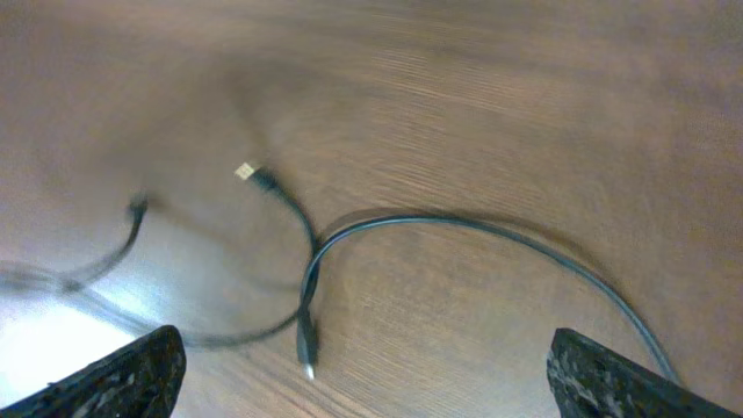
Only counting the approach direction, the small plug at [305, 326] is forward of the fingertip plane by 17 centimeters.
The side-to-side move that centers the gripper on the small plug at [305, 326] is 5 centimeters to the left.
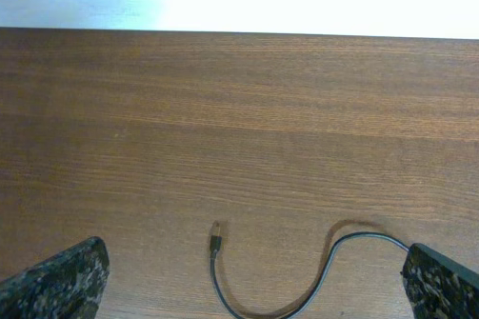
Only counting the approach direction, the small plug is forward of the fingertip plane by 24 centimeters.
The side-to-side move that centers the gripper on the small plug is 6 centimeters to the left.
